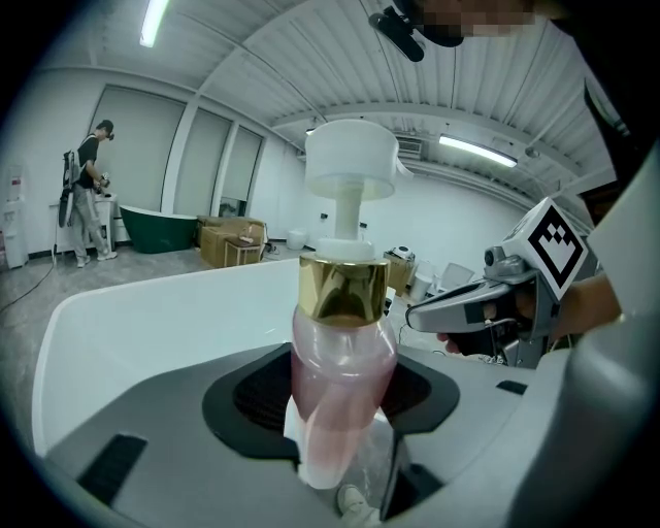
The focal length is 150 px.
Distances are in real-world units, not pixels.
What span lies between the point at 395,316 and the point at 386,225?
2223 mm

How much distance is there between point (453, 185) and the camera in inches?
103.04

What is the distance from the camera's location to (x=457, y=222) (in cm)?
271.5

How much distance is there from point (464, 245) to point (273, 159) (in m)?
4.868

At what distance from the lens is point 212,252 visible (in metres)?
1.795

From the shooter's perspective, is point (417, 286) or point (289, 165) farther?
point (289, 165)

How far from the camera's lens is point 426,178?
2862 mm

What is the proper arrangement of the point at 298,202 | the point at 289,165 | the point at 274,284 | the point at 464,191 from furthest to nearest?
the point at 298,202, the point at 289,165, the point at 464,191, the point at 274,284

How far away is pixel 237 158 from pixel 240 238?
232.2 centimetres

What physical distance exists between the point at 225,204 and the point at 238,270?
322.7 cm

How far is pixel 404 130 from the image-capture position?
2.124 metres

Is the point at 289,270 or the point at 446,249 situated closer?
the point at 289,270

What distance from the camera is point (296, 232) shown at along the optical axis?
3989mm

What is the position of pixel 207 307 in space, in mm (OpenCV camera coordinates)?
(-559, 200, 592)

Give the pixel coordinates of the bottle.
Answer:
(342, 362)

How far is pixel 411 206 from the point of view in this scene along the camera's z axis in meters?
3.119

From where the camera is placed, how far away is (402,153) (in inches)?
97.76

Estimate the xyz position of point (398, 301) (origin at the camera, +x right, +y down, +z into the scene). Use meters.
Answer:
(1.146, 0.632, 2.462)
